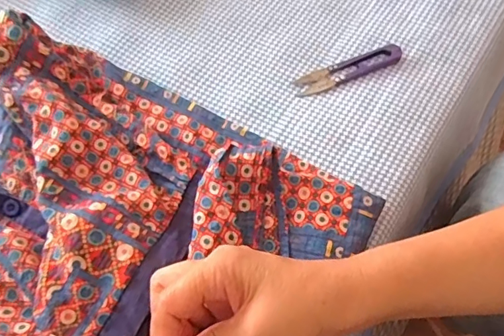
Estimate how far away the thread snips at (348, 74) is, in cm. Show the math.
Opposite edges: (295, 90), (402, 52)
Actual size ≈ 10.3 cm
Apparent size = √((402 - 295)² + (90 - 52)²) = 114 px
Focal length ≈ 470 px
Distance from the camera = focal length · actual size / apparent size = 470 · 10.3 / 114 = 42.5 cm
